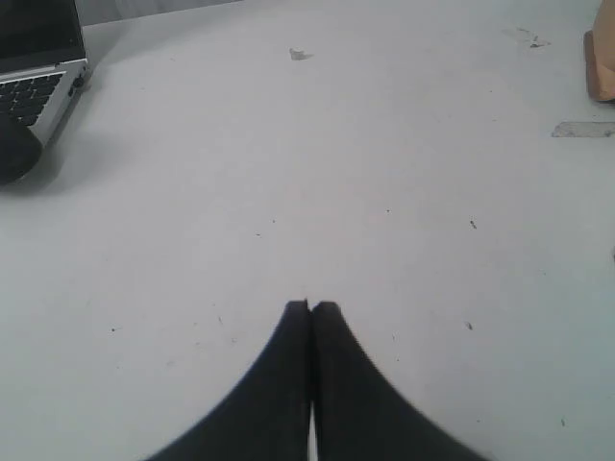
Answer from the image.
In this picture, how far from the camera is pixel [343, 44]? (in millimeters) A rough figure will do. Answer: 535 mm.
please estimate depth for pixel [114, 42]
(in millimeters) A rough figure will do. Answer: Around 659 mm.
is pixel [486, 285] closer than 460 mm to the camera
Yes or no? Answer: Yes
